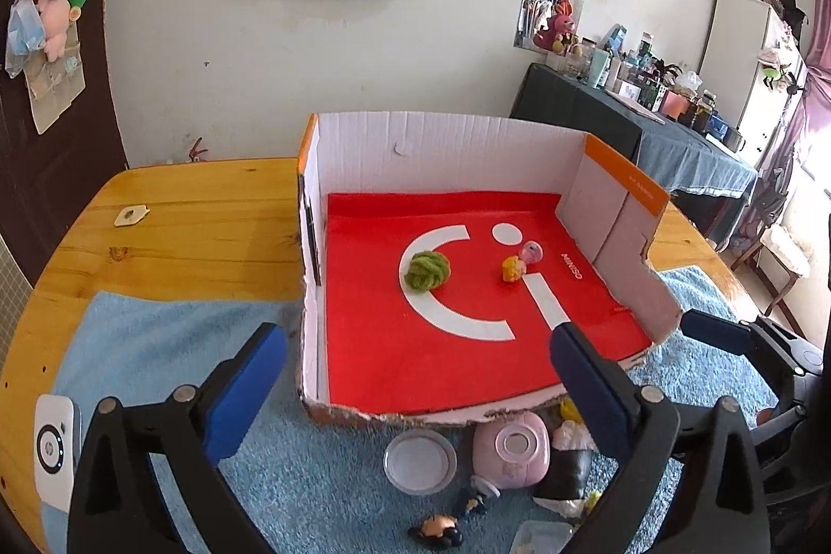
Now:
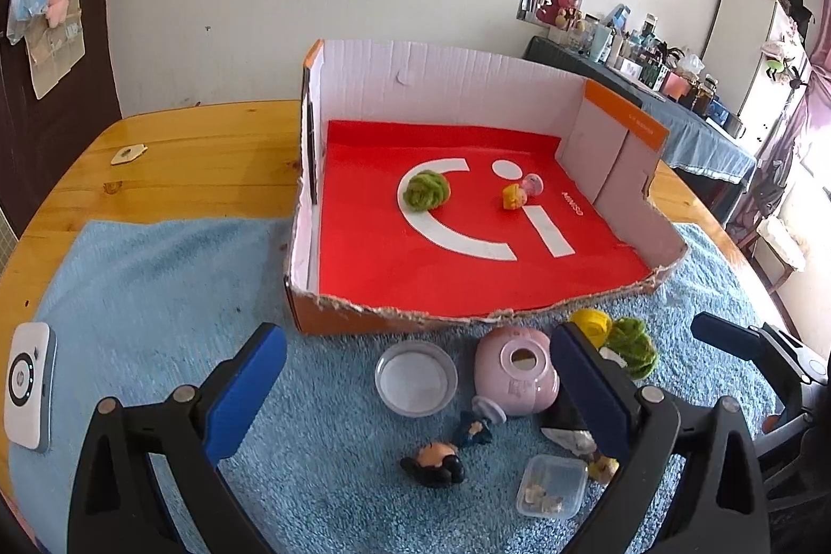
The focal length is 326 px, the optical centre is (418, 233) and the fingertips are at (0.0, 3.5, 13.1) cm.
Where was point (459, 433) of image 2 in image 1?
[457, 507]
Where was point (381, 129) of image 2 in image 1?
[381, 200]
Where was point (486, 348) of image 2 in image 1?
[482, 435]
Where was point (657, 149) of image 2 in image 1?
[657, 215]
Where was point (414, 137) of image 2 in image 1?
[414, 206]
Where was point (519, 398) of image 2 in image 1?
[511, 477]
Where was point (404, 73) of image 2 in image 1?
[401, 143]
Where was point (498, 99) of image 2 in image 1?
[497, 161]
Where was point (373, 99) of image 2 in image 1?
[371, 172]
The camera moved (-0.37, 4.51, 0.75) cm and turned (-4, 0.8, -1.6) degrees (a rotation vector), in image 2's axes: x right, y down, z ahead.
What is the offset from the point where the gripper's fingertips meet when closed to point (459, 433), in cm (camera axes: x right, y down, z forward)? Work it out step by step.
In image 1: (457, 507)
Lens distortion: too large to triangulate
Depth by eye ≈ 13.0 cm
Right of the camera ≈ 1.9 cm
Down from the camera ≈ 9.3 cm
Offset = (right, down, depth) − fingertips = (1.9, 9.3, 13.0) − (0.0, 3.5, 13.1) = (1.9, 5.8, -0.1) cm
Between the fingers? no
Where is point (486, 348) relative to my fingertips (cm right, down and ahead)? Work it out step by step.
In image 1: (482, 435)
Lens distortion: too large to triangulate
Depth by eye ≈ 16.1 cm
Right of the camera ≈ 3.6 cm
Down from the camera ≈ 6.0 cm
Offset = (right, down, depth) − fingertips = (3.6, 6.0, 16.1) − (0.0, 3.5, 13.1) = (3.6, 2.5, 3.0) cm
Between the fingers? no
